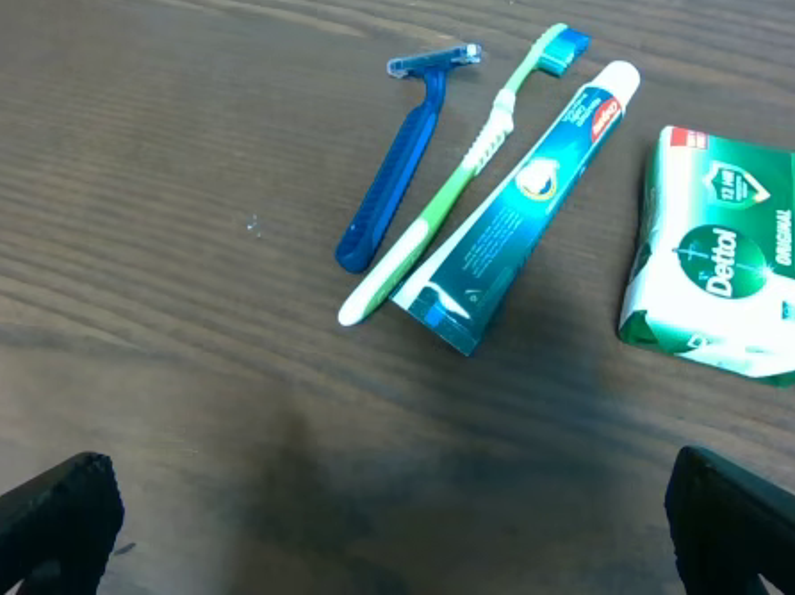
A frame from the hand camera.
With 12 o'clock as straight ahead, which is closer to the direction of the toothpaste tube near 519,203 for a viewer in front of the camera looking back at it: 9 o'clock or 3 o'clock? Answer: 9 o'clock
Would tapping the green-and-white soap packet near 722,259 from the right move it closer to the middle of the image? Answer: yes
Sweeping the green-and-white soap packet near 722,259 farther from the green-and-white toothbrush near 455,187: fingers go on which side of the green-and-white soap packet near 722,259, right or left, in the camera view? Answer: left
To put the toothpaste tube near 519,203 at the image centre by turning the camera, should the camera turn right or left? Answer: right
